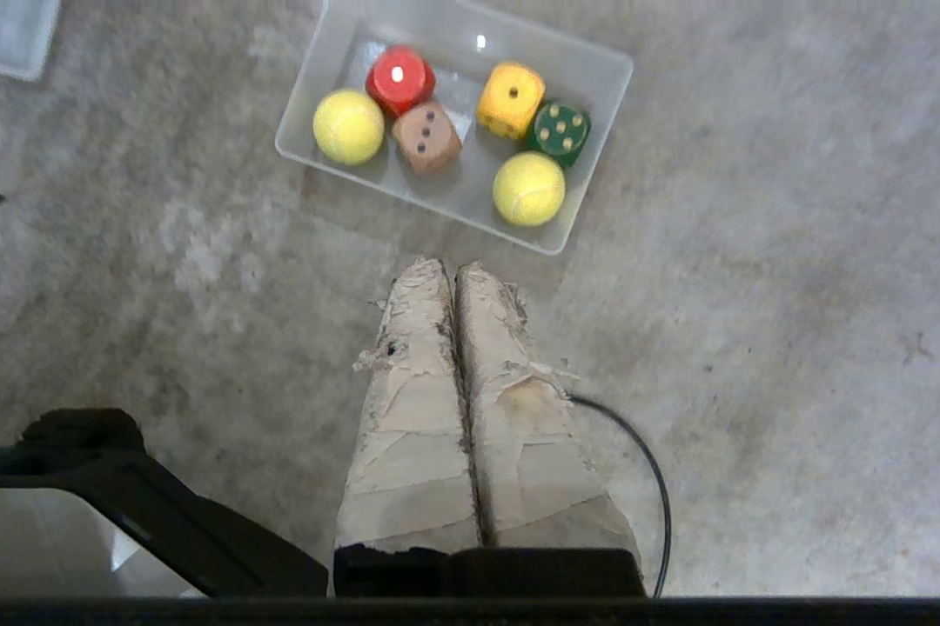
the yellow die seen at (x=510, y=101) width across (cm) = 5
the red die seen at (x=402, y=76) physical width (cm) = 6
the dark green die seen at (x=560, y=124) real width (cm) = 5
